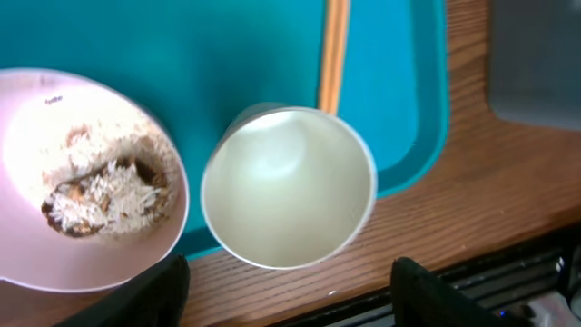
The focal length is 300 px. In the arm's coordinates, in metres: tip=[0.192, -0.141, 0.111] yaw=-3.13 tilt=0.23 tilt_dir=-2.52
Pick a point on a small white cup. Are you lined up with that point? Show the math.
Small white cup: at (275, 141)
Going straight down, the gripper lands at: (257, 157)
Gap right in the picture ≈ 0.009 m
Gap up in the picture ≈ 0.018 m
Picture right, in the arm's axes = (cos(yaw), sin(yaw)) = (cos(-3.13), sin(-3.13)) = (-1.000, -0.012)
Picture up, in the arm's axes = (-sin(yaw), cos(yaw)) = (0.012, -1.000)
Move = gap right × picture right + gap up × picture up = 0.009 × (-1.000, -0.012) + 0.018 × (0.012, -1.000) = (-0.009, -0.018) m
Goal = tip + move = (0.192, -0.141) + (-0.009, -0.018) = (0.183, -0.159) m
Length of the move = √((-0.009)² + (-0.018)²) = 0.02012 m
Lined up (within 0.02 m)? 0.02012 ≥ 0.02, so no
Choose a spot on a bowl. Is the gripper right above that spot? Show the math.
Bowl: at (55, 262)
Going straight down, the gripper lands at: (257, 157)
Gap right in the picture ≈ -0.121 m
Gap up in the picture ≈ -0.047 m
Picture right, in the arm's axes = (cos(yaw), sin(yaw)) = (cos(-3.13), sin(-3.13)) = (-1.000, -0.012)
Picture up, in the arm's axes = (-sin(yaw), cos(yaw)) = (0.012, -1.000)
Move = gap right × picture right + gap up × picture up = -0.121 × (-1.000, -0.012) + (-0.047) × (0.012, -1.000) = (0.120, 0.048) m
Goal = tip + move = (0.192, -0.141) + (0.120, 0.048) = (0.312, -0.093) m
Length of the move = √(0.120² + 0.048²) = 0.129 m
Lined up (within 0.02 m)? 0.129 ≥ 0.02, so no
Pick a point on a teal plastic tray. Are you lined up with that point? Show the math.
Teal plastic tray: at (202, 58)
Going straight down, the gripper lands at: (257, 157)
Gap right in the picture ≈ -0.032 m
Gap up in the picture ≈ 0.066 m
Picture right, in the arm's axes = (cos(yaw), sin(yaw)) = (cos(-3.13), sin(-3.13)) = (-1.000, -0.012)
Picture up, in the arm's axes = (-sin(yaw), cos(yaw)) = (0.012, -1.000)
Move = gap right × picture right + gap up × picture up = -0.032 × (-1.000, -0.012) + 0.066 × (0.012, -1.000) = (0.033, -0.066) m
Goal = tip + move = (0.192, -0.141) + (0.033, -0.066) = (0.225, -0.207) m
Length of the move = √(0.033² + (-0.066)²) = 0.074 m
Lined up (within 0.02 m)? 0.074 ≥ 0.02, so no
